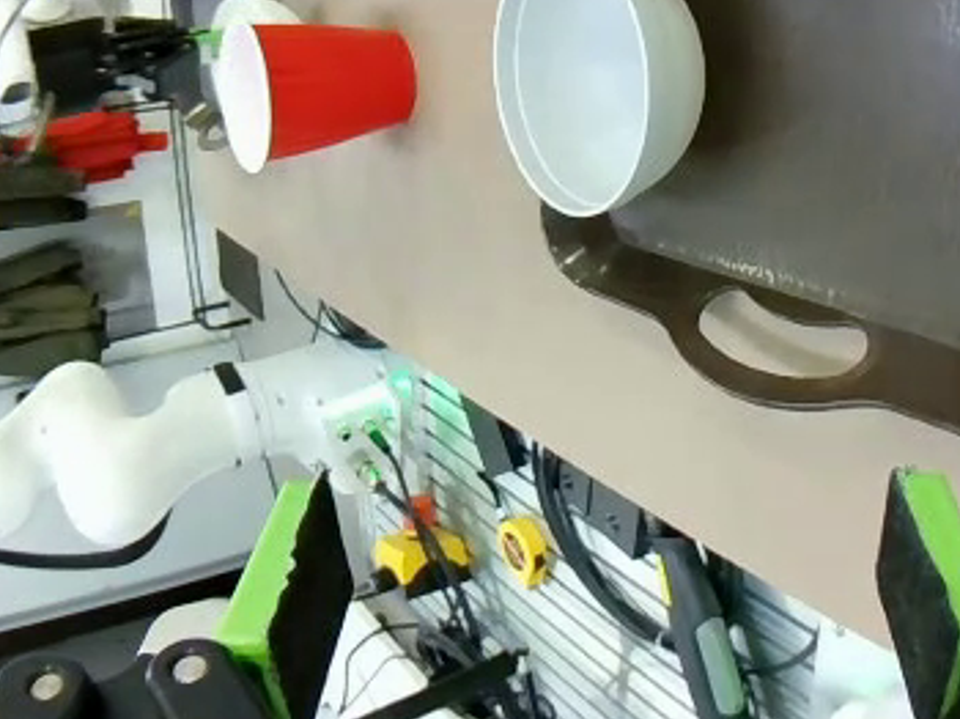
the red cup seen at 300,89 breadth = 80 mm
